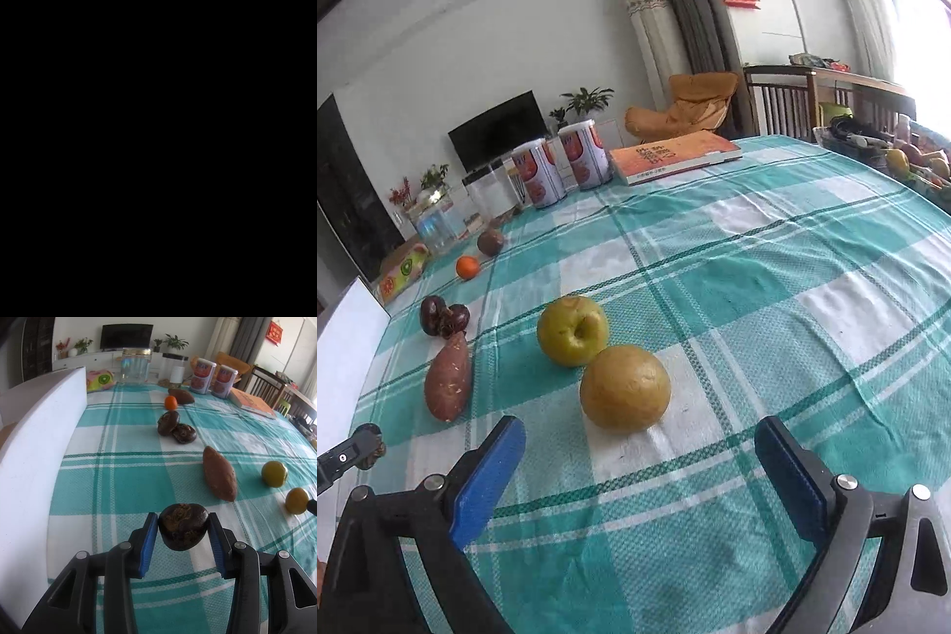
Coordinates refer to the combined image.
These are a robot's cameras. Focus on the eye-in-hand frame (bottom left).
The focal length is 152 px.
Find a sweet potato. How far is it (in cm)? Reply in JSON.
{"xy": [219, 473], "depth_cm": 18.6}
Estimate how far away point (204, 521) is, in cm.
11.1
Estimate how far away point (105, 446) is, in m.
0.210
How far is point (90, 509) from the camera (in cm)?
14.7
